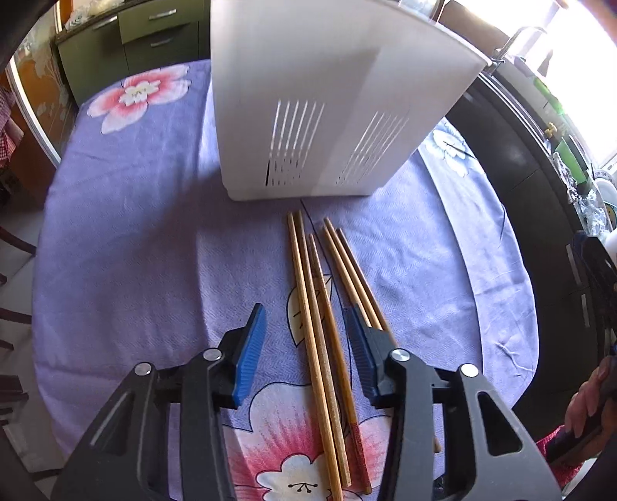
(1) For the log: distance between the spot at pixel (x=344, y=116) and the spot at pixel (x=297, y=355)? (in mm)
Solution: Best guess: 147 mm.
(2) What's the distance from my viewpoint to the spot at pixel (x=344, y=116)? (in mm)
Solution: About 109 mm from the camera.
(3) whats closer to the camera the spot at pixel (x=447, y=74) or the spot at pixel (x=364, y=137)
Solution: It's the spot at pixel (x=447, y=74).
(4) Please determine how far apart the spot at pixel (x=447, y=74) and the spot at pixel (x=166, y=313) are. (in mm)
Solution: Around 219 mm.
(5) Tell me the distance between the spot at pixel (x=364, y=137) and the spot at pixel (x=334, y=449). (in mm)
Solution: ~208 mm
